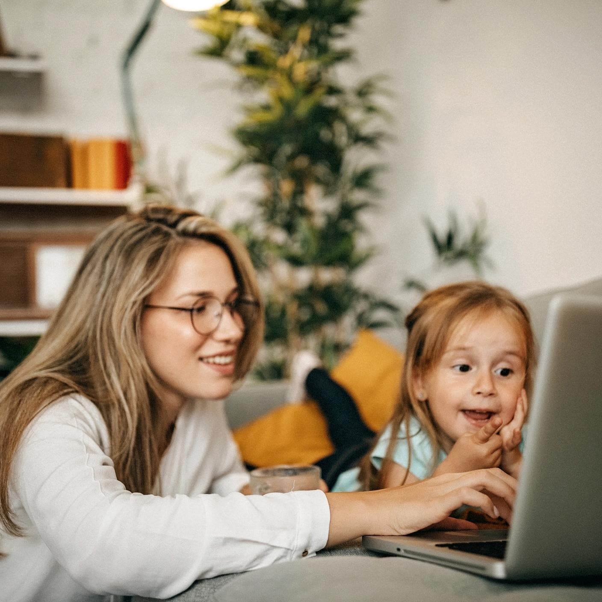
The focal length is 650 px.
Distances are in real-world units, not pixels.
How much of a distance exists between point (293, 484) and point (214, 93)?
2.81 metres

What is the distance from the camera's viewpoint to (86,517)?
2.38 ft

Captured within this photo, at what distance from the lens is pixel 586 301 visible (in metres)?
0.56

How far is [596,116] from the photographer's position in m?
1.53

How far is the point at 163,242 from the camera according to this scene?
115cm

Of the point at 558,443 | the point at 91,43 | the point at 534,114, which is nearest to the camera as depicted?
the point at 558,443

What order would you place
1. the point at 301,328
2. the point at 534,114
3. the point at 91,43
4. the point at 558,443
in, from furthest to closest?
the point at 91,43 → the point at 301,328 → the point at 534,114 → the point at 558,443

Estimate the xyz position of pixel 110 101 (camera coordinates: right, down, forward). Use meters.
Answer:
(-0.96, -1.01, 3.27)

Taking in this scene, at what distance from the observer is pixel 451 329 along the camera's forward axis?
3.64 feet

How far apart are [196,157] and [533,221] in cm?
202

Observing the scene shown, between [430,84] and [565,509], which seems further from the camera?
[430,84]

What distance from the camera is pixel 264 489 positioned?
0.98 metres

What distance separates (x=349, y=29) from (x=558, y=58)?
1.35m

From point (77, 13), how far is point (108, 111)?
510 millimetres

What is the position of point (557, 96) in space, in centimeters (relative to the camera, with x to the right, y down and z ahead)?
(68, -54, 172)

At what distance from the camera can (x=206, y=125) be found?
3383 mm

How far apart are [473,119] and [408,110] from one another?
0.73m

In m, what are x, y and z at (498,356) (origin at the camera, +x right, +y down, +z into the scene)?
(0.32, 0.09, 1.06)

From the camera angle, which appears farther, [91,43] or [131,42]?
[91,43]

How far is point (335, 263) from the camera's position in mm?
2523

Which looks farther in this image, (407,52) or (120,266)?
(407,52)

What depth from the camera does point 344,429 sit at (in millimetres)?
1618

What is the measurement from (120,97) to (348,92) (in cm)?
132
